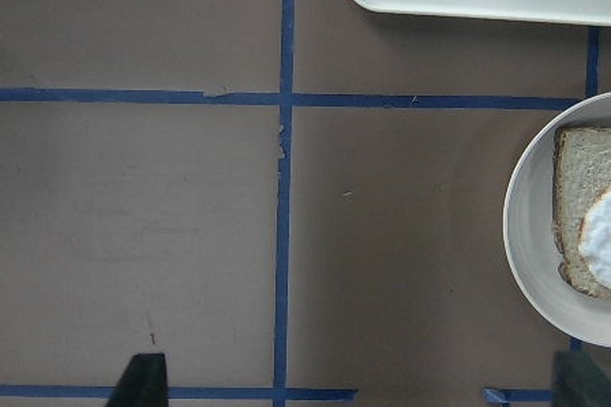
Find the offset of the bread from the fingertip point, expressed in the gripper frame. 0.206 meters right, 0.010 meters up, 0.324 meters forward
